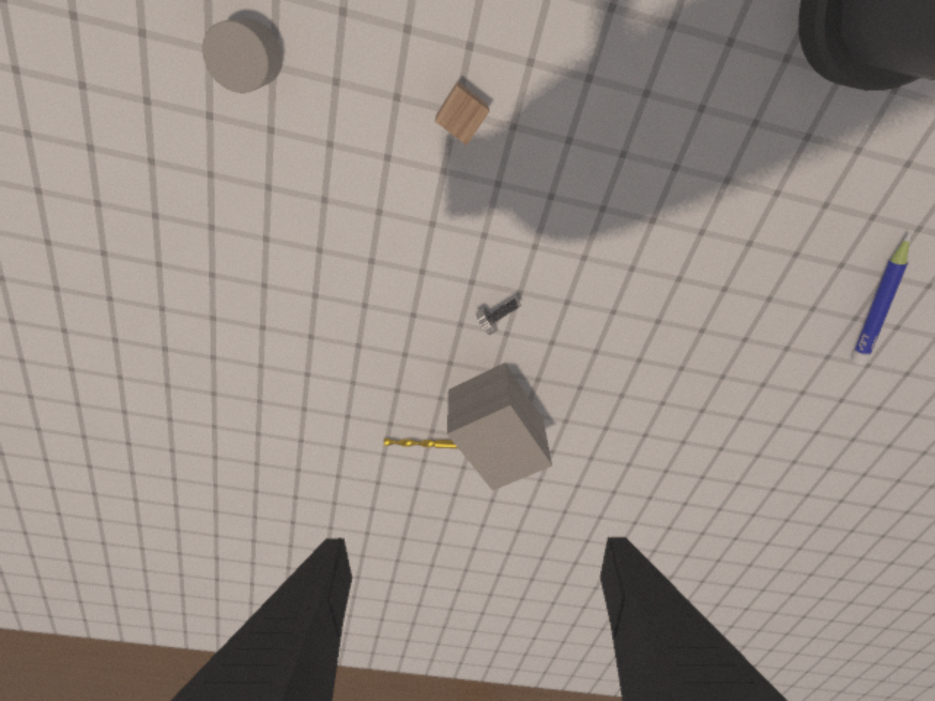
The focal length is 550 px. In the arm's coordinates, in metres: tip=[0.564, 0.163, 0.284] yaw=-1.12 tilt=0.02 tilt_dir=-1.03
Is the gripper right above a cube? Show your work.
Cube: pixel (462, 113)
Spot straight below the gripper: (466, 214)
Error right in the picture ≈ -0.001 m
Error up in the picture ≈ 0.065 m
Picture right, in the arm's axes = (cos(yaw), sin(yaw)) = (cos(-1.12), sin(-1.12)) = (0.436, -0.900)
Picture up, in the arm's axes = (-sin(yaw), cos(yaw)) = (0.900, 0.436)
Move = error right * picture right + error up * picture up = -0.001 * (0.436, -0.900) + 0.065 * (0.900, 0.436) = (0.058, 0.029) m
New position = tip + move = (0.564, 0.163) + (0.058, 0.029) = (0.622, 0.192) m
Length of the move = sqrt(0.058^2 + 0.029^2) = 0.065 m
Lined up (within 0.02 m)? 0.065 >= 0.02, so no
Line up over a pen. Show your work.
Pen: pixel (881, 304)
Spot straight below the gripper: (466, 214)
Error right in the picture ≈ 0.287 m
Error up in the picture ≈ -0.067 m
Picture right, in the arm's axes = (cos(yaw), sin(yaw)) = (cos(-1.12), sin(-1.12)) = (0.436, -0.900)
Picture up, in the arm's axes = (-sin(yaw), cos(yaw)) = (0.900, 0.436)
Move = error right * picture right + error up * picture up = 0.287 * (0.436, -0.900) + (-0.067) * (0.900, 0.436) = (0.065, -0.288) m
New position = tip + move = (0.564, 0.163) + (0.065, -0.288) = (0.629, -0.125) m
Length of the move = sqrt(0.065^2 + (-0.288)^2) = 0.295 m
Already lined up (within 0.02 m)? 0.295 >= 0.02, so no
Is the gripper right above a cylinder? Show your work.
Cylinder: pixel (241, 54)
Spot straight below the gripper: (466, 214)
Error right in the picture ≈ -0.112 m
Error up in the picture ≈ 0.095 m
Picture right, in the arm's axes = (cos(yaw), sin(yaw)) = (cos(-1.12), sin(-1.12)) = (0.436, -0.900)
Picture up, in the arm's axes = (-sin(yaw), cos(yaw)) = (0.900, 0.436)
Move = error right * picture right + error up * picture up = -0.112 * (0.436, -0.900) + 0.095 * (0.900, 0.436) = (0.037, 0.142) m
New position = tip + move = (0.564, 0.163) + (0.037, 0.142) = (0.601, 0.305) m
Length of the move = sqrt(0.037^2 + 0.142^2) = 0.147 m
Lined up (within 0.02 m)? 0.147 >= 0.02, so no
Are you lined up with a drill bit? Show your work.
Drill bit: pixel (421, 443)
Spot straight below the gripper: (466, 214)
Error right in the picture ≈ -0.040 m
Error up in the picture ≈ -0.191 m
Picture right, in the arm's axes = (cos(yaw), sin(yaw)) = (cos(-1.12), sin(-1.12)) = (0.436, -0.900)
Picture up, in the arm's axes = (-sin(yaw), cos(yaw)) = (0.900, 0.436)
Move = error right * picture right + error up * picture up = -0.040 * (0.436, -0.900) + (-0.191) * (0.900, 0.436) = (-0.189, -0.047) m
New position = tip + move = (0.564, 0.163) + (-0.189, -0.047) = (0.375, 0.116) m
Length of the move = sqrt((-0.189)^2 + (-0.047)^2) = 0.195 m
Lined up (within 0.02 m)? 0.195 >= 0.02, so no
